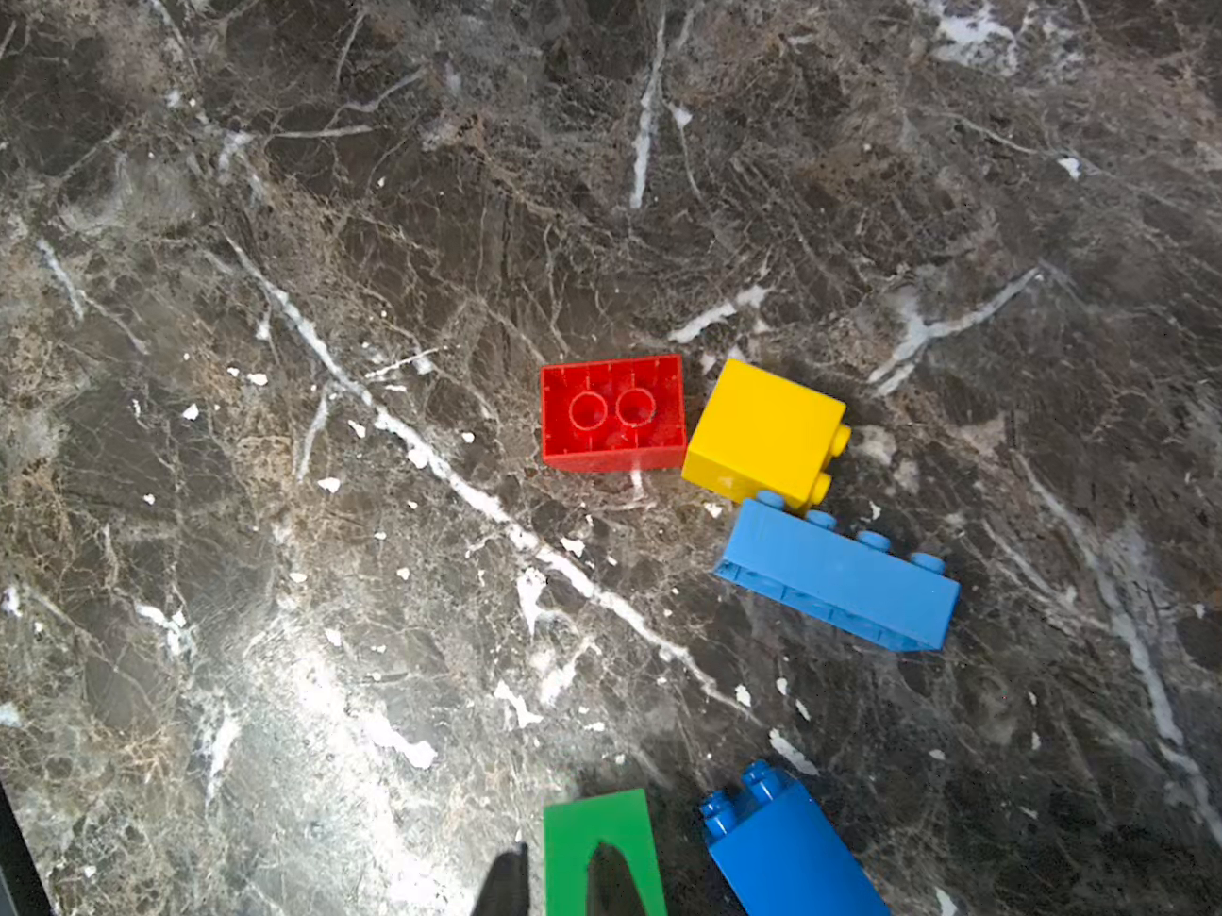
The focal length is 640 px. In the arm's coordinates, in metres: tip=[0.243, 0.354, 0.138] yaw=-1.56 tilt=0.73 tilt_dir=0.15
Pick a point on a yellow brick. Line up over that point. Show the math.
Yellow brick: pixel (766, 441)
Where the gripper would land: (592, 779)
Error right in the image ≈ 0.056 m
Error up in the image ≈ 0.097 m
Image right, in the arm's axes = (cos(yaw), sin(yaw)) = (cos(-1.56), sin(-1.56)) = (0.011, -1.000)
Image up, in the arm's axes = (-sin(yaw), cos(yaw)) = (1.000, 0.011)
Move = error right * image right + error up * image up = 0.056 * (0.011, -1.000) + 0.097 * (1.000, 0.011) = (0.098, -0.055) m
New position = tip + move = (0.243, 0.354) + (0.098, -0.055) = (0.341, 0.299) m
Distance to move = sqrt(0.098^2 + (-0.055)^2) = 0.112 m
Lined up already (within 0.02 m)? 0.112 >= 0.02, so no
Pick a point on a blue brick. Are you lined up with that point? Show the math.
Blue brick: pixel (879, 594)
Where the gripper would land: (592, 779)
Error right in the image ≈ 0.086 m
Error up in the image ≈ 0.053 m
Image right, in the arm's axes = (cos(yaw), sin(yaw)) = (cos(-1.56), sin(-1.56)) = (0.011, -1.000)
Image up, in the arm's axes = (-sin(yaw), cos(yaw)) = (1.000, 0.011)
Move = error right * image right + error up * image up = 0.086 * (0.011, -1.000) + 0.053 * (1.000, 0.011) = (0.054, -0.085) m
New position = tip + move = (0.243, 0.354) + (0.054, -0.085) = (0.297, 0.269) m
Distance to move = sqrt(0.054^2 + (-0.085)^2) = 0.101 m
Lined up (within 0.02 m)? 0.101 >= 0.02, so no
